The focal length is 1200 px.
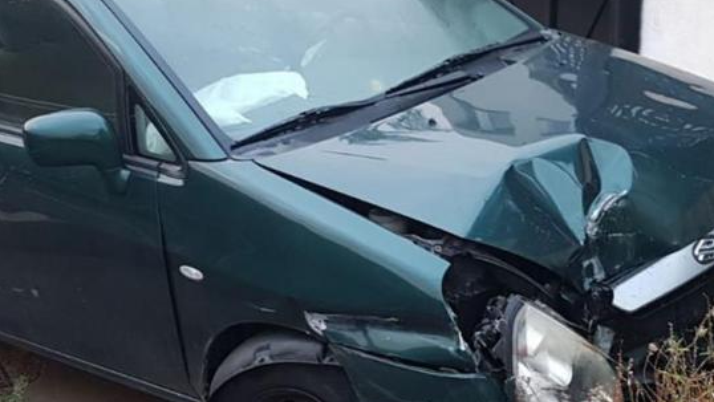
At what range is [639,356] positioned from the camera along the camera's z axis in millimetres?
3105

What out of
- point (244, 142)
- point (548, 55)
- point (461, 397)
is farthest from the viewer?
point (548, 55)

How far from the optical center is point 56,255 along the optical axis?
13.0 feet

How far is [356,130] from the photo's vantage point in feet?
11.8

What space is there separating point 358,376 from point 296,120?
91 cm

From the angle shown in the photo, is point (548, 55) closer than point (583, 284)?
No

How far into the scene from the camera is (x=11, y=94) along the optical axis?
13.7 ft

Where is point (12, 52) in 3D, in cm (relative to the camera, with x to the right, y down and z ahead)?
(-116, -51, 416)

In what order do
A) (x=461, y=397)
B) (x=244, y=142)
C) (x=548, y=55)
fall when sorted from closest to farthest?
(x=461, y=397) → (x=244, y=142) → (x=548, y=55)

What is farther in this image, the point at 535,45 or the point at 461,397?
the point at 535,45

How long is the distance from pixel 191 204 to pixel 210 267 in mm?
189

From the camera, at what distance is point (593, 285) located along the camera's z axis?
306 centimetres

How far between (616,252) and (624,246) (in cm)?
3

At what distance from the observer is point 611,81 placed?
3.99 m

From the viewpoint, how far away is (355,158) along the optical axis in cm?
339

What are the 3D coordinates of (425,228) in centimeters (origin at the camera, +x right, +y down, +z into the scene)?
(18, 7, 316)

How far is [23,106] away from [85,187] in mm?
506

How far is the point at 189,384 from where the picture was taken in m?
3.71

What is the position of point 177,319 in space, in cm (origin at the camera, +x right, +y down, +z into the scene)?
(-53, 35, 362)

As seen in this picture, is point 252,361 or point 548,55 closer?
point 252,361

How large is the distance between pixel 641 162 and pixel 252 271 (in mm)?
1134

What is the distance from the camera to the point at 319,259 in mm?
3175

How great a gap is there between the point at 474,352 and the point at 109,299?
4.49ft
